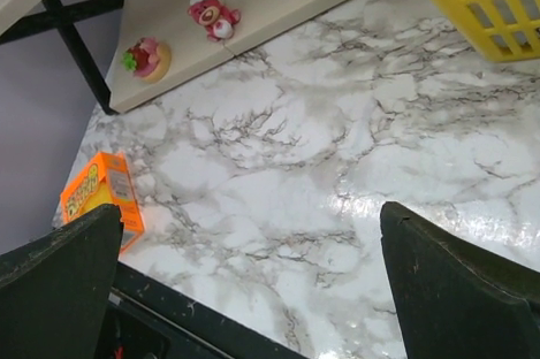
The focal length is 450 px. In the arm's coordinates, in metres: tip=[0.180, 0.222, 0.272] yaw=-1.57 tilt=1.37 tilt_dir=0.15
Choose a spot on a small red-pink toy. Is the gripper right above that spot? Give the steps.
Small red-pink toy: at (208, 12)
Going straight down, the gripper lands at: (467, 301)
Error right in the picture: about -0.202 m
Error up in the picture: about 0.338 m
Picture right, in the arm's axes = (cos(yaw), sin(yaw)) = (cos(-1.57), sin(-1.57)) = (0.001, -1.000)
Picture up, in the arm's axes = (-sin(yaw), cos(yaw)) = (1.000, 0.001)
Move = error right * picture right + error up * picture up = -0.202 * (0.001, -1.000) + 0.338 * (1.000, 0.001) = (0.338, 0.202) m
Target = tip + move = (0.180, 0.222) + (0.338, 0.202) = (0.518, 0.424) m
Length of the move = sqrt(0.338^2 + 0.202^2) = 0.394 m
Lined up (within 0.02 m)? 0.394 >= 0.02, so no
